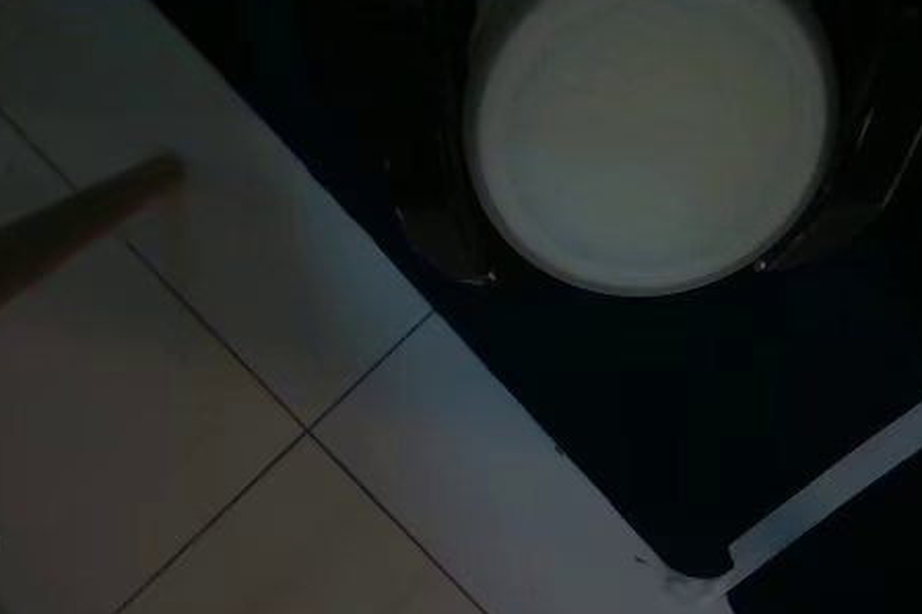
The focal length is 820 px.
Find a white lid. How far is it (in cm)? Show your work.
Position in the image: (652, 116)
Endpoints: (477, 126), (826, 126)
Span in pixels = 826 - 477 = 349 px
Actual span ≈ 3.1 cm
Distance from the camera = focal length · actual span / span in pixels = 820 · 3.1 / 349 = 7.3 cm
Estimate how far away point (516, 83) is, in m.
0.071
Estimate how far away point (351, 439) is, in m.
0.842
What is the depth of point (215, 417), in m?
0.859
